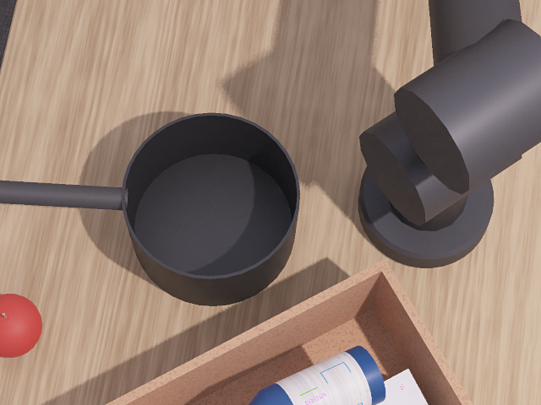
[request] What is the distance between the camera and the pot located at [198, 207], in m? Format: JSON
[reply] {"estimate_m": 1.58}
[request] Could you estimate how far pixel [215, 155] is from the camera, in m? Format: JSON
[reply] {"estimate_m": 1.60}
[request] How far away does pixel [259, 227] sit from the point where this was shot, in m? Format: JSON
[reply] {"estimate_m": 1.57}
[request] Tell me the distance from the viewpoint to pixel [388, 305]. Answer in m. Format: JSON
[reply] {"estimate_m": 1.47}
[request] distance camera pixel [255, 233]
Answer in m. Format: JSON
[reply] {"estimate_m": 1.57}
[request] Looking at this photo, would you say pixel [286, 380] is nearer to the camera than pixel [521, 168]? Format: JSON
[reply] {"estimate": true}
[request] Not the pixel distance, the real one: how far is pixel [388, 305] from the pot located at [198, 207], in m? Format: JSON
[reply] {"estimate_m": 0.23}
